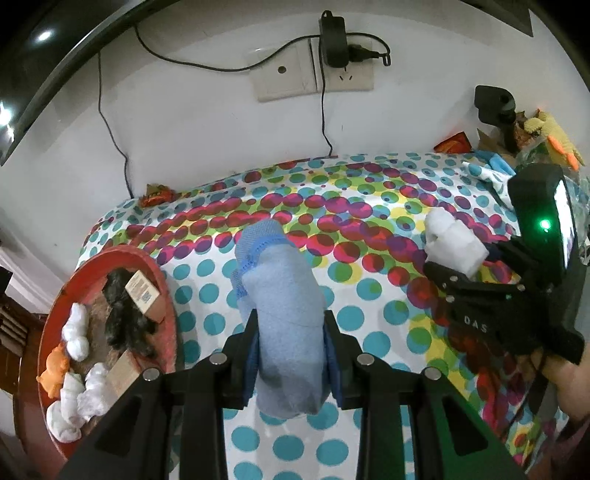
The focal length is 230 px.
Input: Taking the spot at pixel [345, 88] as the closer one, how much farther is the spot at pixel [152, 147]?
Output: Around 4.4 centimetres deeper.
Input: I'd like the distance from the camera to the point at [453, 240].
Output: It's about 16.6 centimetres away.
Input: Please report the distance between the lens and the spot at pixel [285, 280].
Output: I'd estimate 10.3 centimetres.
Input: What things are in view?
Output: A dotted tablecloth, a rolled light-blue cloth held by a black gripper, a red tray of small items, wall sockets with cables, and another black device held by a hand.
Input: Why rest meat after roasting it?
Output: Resting lets the juices settle back through the meat, so it stays moist when cut.
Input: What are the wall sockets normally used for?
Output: They are used to supply electrical power to devices that are plugged in.
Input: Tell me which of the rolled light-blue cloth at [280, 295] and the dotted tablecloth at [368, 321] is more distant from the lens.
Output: The dotted tablecloth lies farther out.
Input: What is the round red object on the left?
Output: Tray
